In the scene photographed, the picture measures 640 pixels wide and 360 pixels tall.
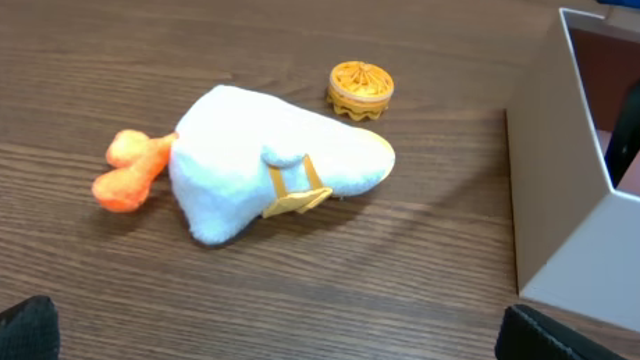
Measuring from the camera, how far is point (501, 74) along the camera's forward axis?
43.8cm

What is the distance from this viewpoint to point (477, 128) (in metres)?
0.375

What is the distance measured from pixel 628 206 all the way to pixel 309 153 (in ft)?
0.468

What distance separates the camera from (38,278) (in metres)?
0.232

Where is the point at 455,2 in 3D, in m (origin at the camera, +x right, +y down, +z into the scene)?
(0.160, -0.211, 0.539)

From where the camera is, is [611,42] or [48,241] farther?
[611,42]

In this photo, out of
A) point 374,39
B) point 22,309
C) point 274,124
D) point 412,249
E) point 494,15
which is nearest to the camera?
point 22,309

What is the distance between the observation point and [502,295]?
0.270 m

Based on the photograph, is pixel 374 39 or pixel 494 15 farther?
pixel 494 15

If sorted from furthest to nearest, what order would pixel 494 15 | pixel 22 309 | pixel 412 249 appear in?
1. pixel 494 15
2. pixel 412 249
3. pixel 22 309

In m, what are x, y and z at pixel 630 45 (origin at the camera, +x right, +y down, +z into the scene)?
(0.208, -0.091, 0.316)

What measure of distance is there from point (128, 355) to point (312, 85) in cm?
25.6

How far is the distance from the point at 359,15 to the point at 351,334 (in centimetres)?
35.8

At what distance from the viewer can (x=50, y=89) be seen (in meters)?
0.338

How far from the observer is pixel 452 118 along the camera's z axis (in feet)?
1.251

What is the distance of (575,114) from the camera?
0.818 ft

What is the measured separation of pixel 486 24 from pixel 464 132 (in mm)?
206

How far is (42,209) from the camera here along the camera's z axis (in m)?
0.262

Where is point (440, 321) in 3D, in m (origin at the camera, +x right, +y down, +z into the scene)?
(0.064, 0.076, 0.253)

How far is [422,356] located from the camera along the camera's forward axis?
0.238 meters

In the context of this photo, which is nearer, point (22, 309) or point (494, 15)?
point (22, 309)

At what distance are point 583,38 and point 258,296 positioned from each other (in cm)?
27.8

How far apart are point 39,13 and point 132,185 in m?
0.297
